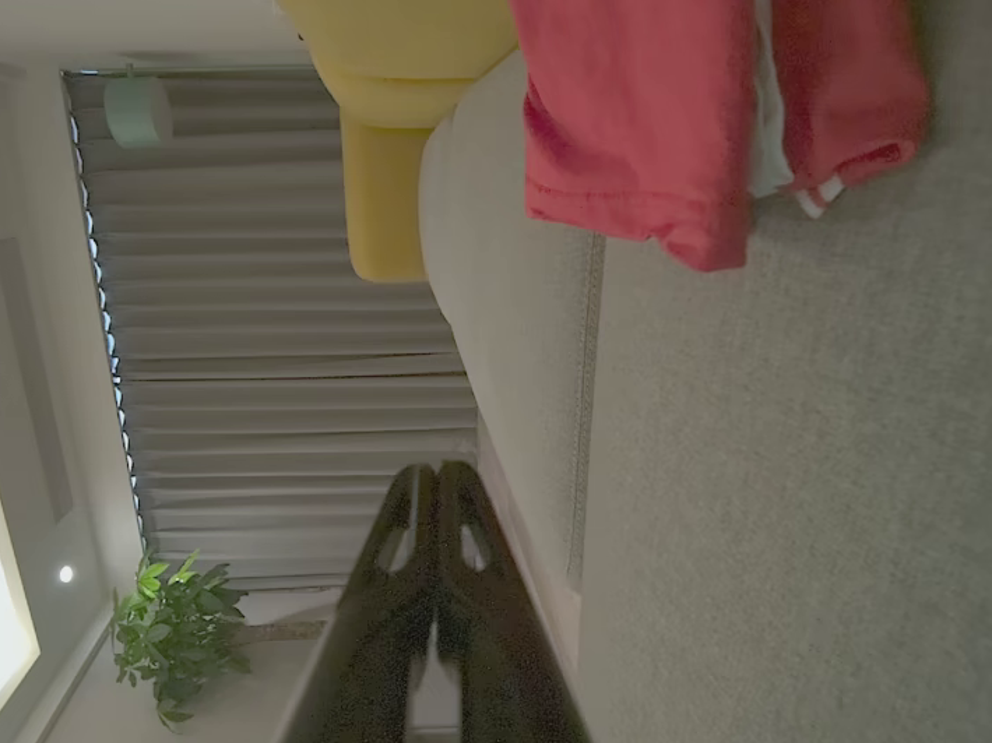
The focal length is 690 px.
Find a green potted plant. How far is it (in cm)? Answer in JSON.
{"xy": [178, 620], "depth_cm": 325.5}
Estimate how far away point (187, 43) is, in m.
2.647
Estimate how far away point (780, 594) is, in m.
0.198
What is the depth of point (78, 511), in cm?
377.4
